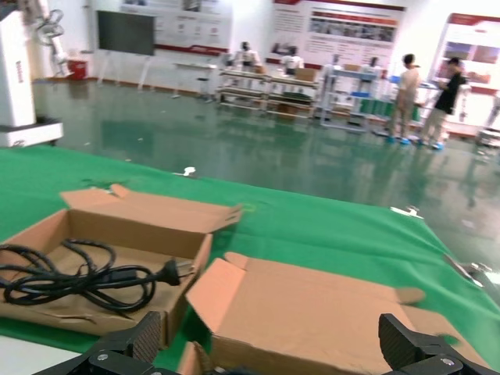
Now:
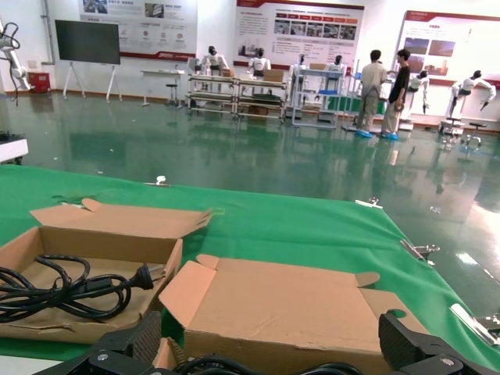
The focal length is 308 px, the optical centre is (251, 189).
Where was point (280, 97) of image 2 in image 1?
[310, 96]
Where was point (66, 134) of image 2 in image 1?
[99, 121]
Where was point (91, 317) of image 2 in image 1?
[113, 309]
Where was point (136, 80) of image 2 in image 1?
[168, 72]
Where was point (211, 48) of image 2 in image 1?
[244, 43]
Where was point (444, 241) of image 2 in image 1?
[479, 258]
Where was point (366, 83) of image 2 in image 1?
[402, 87]
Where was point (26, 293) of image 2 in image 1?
[51, 277]
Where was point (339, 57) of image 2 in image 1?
[374, 59]
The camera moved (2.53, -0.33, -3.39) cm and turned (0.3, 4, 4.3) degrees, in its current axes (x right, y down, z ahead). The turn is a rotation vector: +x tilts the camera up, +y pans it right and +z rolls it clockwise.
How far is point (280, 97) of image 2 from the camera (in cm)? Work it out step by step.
Same point in image 1: (310, 96)
Lens distortion: small
With the camera's turn undone = (310, 96) rotated by (-0.3, -4, -4.3) degrees = (281, 95)
Disparity in y = 95 - 97 = -2 px, too small to triangulate
Depth by eye ≈ 610.6 cm
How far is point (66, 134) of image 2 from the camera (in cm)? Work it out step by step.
Same point in image 1: (99, 121)
Lens distortion: small
With the camera's turn undone = (99, 121) rotated by (-0.3, -4, -4.3) degrees = (67, 133)
Disparity in x = 67 - 66 = 1 px, too small to triangulate
Depth by eye ≈ 422.5 cm
